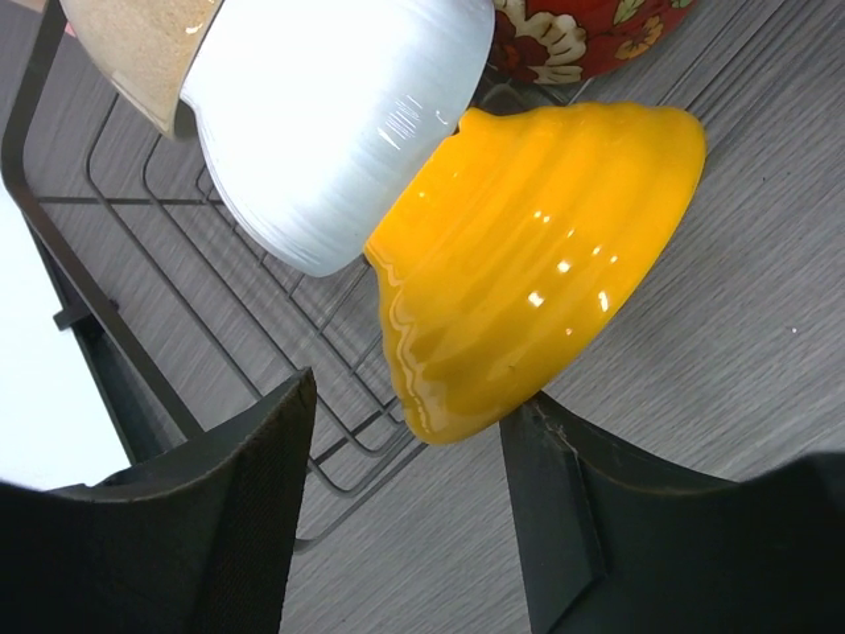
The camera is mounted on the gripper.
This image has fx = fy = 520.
how far forward must the claw go to be level with the white bowl @ (324, 102)
(in centimetres) Answer in a sentence.
Projected onto the approach axis, the distance from the fingertips to the white bowl @ (324, 102) comes to 5.2 cm.

distance from fingertips to the yellow bowl @ (538, 217)? (in centimetres) Reply in plain English.
Straight-line range from the fingertips to the yellow bowl @ (538, 217): 6.0 cm.

Could you estimate how far the beige bowl @ (141, 42) is from the fingertips of the gripper? (in centimetres) Answer in a sentence.
The gap from the gripper tips to the beige bowl @ (141, 42) is around 13.2 cm.

